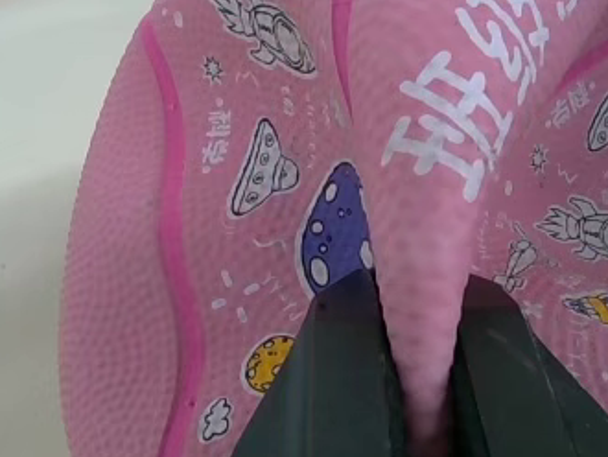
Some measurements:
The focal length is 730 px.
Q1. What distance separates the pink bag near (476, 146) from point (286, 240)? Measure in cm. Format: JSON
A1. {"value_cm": 5.4}

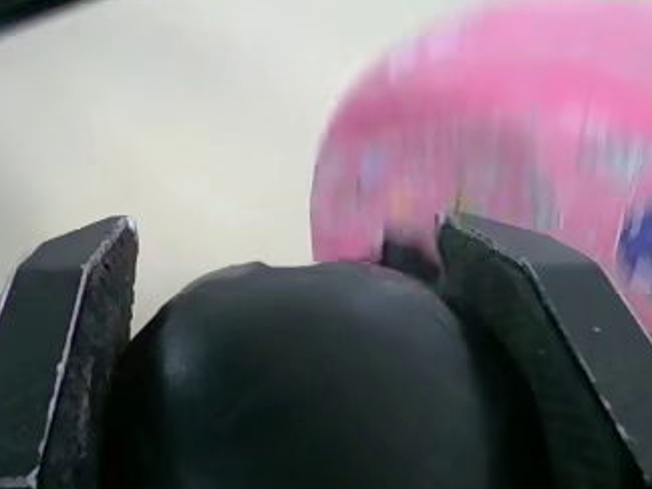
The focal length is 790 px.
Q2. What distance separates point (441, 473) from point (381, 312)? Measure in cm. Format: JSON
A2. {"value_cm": 1.6}

